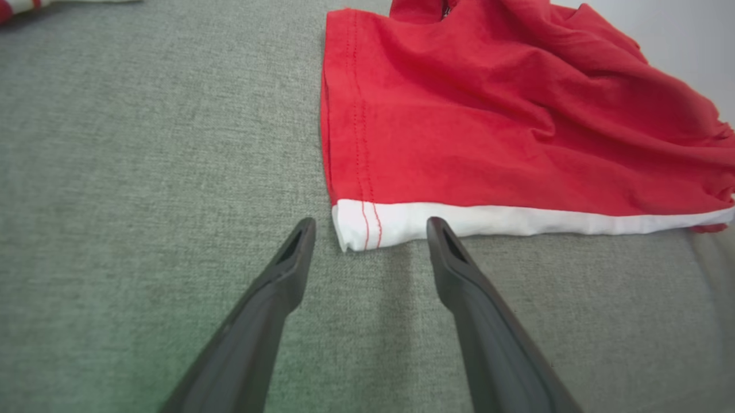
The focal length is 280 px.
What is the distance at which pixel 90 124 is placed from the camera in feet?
0.33

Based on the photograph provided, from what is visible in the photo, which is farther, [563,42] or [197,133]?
[563,42]

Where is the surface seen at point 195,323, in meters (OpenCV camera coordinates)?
(-0.050, 0.037, 0.082)

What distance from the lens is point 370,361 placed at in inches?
3.57

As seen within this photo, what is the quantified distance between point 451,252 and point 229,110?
108mm

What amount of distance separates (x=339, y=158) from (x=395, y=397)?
90 mm

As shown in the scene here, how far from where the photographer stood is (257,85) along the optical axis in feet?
0.44

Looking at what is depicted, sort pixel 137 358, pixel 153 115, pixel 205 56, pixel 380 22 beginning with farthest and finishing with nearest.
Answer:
1. pixel 380 22
2. pixel 205 56
3. pixel 153 115
4. pixel 137 358

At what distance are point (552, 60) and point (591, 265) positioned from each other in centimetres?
11.0

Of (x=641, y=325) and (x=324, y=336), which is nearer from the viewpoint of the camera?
(x=324, y=336)

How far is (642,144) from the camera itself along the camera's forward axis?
16.4 cm

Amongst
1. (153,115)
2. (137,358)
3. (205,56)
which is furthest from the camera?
(205,56)

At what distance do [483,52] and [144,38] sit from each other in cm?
17.4

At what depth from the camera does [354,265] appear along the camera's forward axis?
104 mm

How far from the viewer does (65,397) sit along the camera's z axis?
0.07 metres

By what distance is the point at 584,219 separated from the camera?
0.15 m

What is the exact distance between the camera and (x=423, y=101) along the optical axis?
155mm

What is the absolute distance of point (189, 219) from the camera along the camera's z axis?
0.314ft

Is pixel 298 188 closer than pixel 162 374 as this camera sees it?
No

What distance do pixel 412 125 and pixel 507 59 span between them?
6.8cm

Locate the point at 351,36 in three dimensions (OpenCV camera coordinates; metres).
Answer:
(-0.008, -0.092, 0.157)

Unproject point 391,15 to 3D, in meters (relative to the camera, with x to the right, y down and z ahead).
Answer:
(0.018, -0.126, 0.191)

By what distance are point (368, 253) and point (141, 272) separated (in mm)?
74
